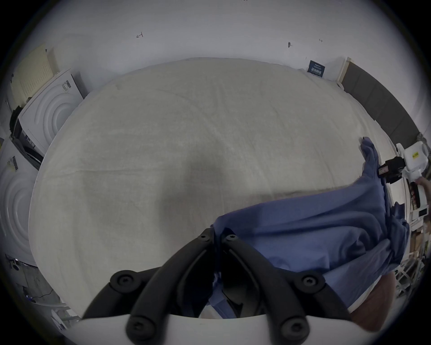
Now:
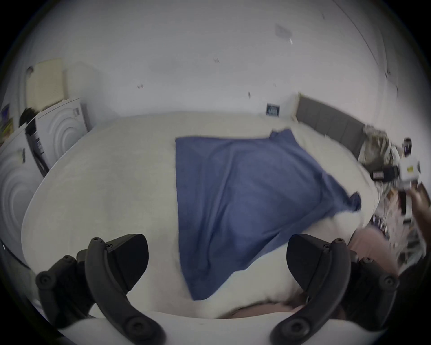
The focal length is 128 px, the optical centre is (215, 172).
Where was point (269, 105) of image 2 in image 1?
[312, 63]
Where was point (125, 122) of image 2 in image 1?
[120, 81]
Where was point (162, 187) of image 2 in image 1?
[141, 225]
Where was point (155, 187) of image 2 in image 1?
[128, 223]
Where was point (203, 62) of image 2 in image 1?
[224, 0]
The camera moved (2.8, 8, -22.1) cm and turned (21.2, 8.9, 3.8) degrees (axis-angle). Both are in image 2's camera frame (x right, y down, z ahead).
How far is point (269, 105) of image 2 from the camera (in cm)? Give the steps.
In image 1: (312, 63)
Lens distortion: too large to triangulate
Depth: about 115.3 cm
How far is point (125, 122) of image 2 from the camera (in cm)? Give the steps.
In image 1: (120, 81)
Lens distortion: too large to triangulate
Depth: about 72.7 cm
